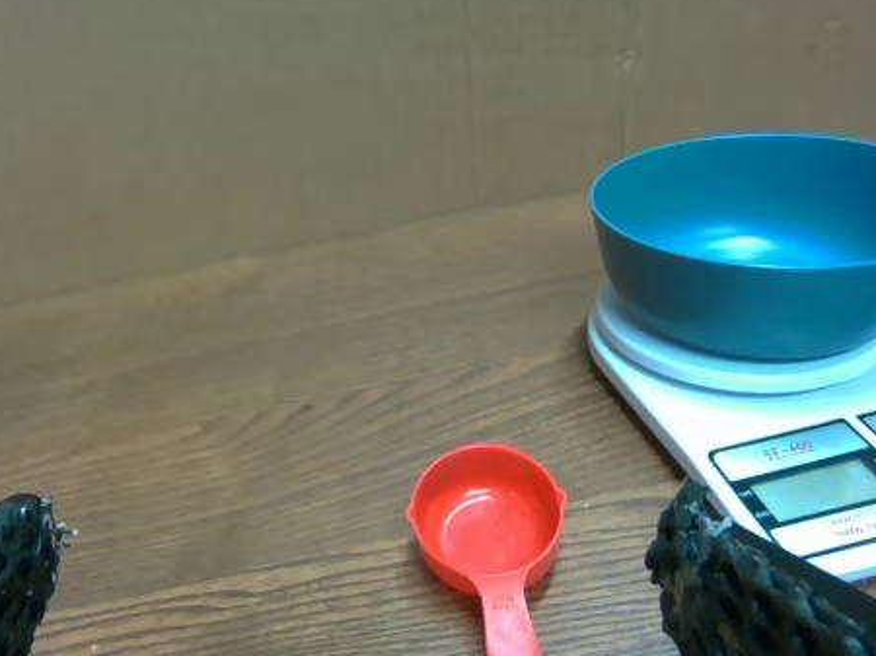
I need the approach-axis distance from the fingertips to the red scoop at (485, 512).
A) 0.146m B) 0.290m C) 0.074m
A
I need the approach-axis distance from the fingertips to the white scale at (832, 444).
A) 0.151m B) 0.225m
A
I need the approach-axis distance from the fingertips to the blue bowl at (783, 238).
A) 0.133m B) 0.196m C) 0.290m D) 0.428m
C
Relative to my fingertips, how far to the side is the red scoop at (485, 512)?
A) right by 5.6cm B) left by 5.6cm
A
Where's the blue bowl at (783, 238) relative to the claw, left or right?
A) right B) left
A
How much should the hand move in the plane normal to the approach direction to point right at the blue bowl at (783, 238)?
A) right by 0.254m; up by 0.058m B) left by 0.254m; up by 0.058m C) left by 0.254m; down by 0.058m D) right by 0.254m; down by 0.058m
D
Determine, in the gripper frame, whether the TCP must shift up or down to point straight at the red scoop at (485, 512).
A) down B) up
A
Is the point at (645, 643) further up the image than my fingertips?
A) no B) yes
A
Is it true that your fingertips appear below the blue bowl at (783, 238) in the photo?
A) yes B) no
A
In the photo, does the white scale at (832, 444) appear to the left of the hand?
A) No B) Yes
A
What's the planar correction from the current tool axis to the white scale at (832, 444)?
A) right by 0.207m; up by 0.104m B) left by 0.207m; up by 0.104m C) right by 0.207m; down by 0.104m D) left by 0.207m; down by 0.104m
C
